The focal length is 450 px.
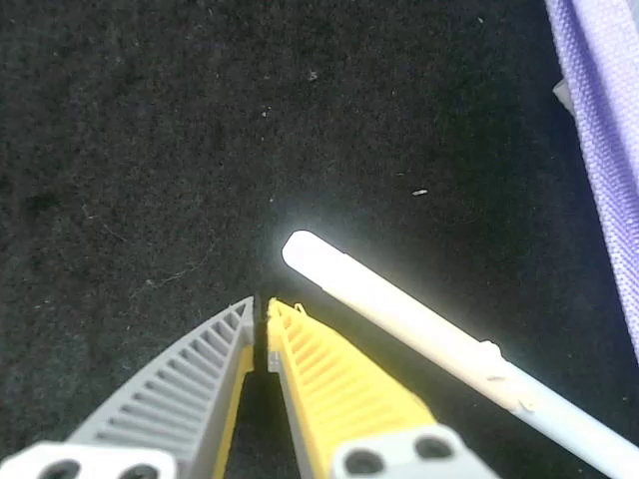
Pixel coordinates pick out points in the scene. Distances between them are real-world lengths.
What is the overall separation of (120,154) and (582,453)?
164 millimetres

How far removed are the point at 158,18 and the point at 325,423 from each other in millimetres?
128

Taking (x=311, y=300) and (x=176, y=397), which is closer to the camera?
(x=176, y=397)

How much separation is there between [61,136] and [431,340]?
12.6 cm

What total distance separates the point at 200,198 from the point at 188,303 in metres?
0.032

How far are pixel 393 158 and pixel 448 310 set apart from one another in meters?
0.051

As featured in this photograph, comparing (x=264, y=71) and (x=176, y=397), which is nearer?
(x=176, y=397)

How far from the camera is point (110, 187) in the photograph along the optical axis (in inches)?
5.43

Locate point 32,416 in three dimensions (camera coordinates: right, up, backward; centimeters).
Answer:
(-8.0, -5.3, -13.1)

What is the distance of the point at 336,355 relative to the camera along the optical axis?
0.105m

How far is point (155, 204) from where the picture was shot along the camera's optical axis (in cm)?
13.8

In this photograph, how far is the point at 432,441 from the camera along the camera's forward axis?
76 mm

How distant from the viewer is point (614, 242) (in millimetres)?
134

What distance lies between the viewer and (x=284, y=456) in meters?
0.135

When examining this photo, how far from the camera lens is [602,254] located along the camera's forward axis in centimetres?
14.7

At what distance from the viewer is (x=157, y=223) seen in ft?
0.453

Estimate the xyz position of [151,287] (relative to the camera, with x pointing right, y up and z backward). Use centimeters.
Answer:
(-4.7, -1.6, -13.7)

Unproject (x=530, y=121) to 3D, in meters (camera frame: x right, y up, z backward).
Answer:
(0.073, 0.037, -0.149)

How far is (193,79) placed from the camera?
14.2cm

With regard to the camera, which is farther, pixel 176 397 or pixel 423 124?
pixel 423 124

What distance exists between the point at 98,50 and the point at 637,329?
180 millimetres
